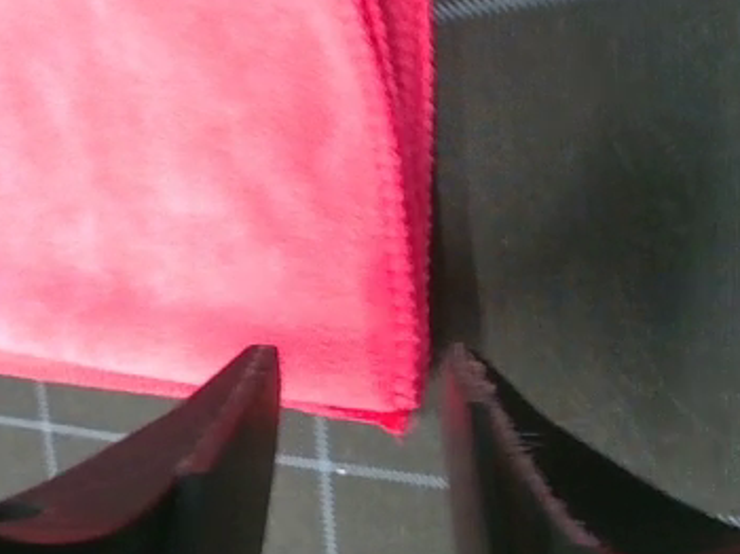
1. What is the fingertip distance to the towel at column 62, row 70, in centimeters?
12.2
